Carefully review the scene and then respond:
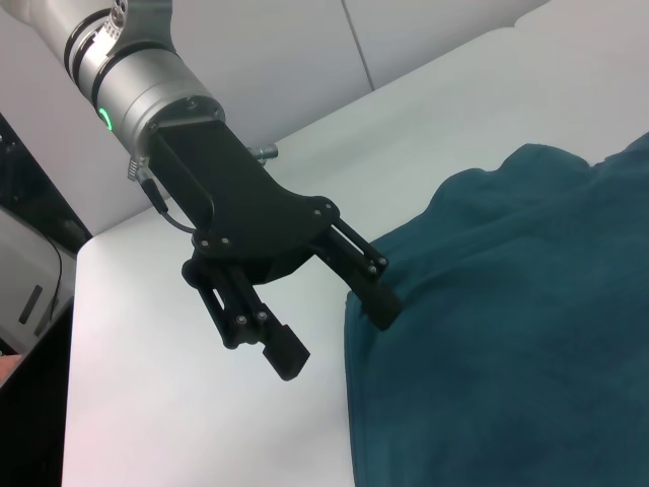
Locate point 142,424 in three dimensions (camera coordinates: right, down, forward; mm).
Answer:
(-139, 132, 456)

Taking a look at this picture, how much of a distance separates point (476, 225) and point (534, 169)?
7.2cm

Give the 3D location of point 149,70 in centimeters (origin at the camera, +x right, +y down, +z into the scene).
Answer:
(-10.0, -9.6, 34.0)

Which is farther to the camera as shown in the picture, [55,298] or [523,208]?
[55,298]

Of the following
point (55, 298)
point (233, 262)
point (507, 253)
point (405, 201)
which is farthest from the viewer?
point (55, 298)

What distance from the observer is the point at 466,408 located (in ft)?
1.157

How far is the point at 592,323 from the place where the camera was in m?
0.365

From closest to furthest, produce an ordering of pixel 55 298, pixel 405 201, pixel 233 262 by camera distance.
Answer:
1. pixel 233 262
2. pixel 405 201
3. pixel 55 298

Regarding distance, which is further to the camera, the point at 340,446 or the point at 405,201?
the point at 405,201

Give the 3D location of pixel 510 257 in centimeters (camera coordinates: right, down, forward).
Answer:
(12.6, 0.8, 43.2)

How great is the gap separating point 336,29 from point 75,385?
47.8cm

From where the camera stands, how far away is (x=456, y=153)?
57.3 cm

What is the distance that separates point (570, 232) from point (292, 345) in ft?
0.778

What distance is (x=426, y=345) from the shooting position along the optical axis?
0.401 m

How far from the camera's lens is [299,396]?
1.363 feet

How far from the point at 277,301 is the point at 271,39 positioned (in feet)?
1.148

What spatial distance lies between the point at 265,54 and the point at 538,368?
0.504 metres

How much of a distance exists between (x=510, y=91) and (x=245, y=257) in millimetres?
433

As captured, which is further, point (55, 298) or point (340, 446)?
point (55, 298)

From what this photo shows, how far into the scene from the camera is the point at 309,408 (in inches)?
15.89

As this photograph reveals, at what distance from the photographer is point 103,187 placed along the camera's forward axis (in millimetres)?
737

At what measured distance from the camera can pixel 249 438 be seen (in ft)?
1.324

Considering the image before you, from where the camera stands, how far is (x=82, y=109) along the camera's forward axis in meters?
0.683
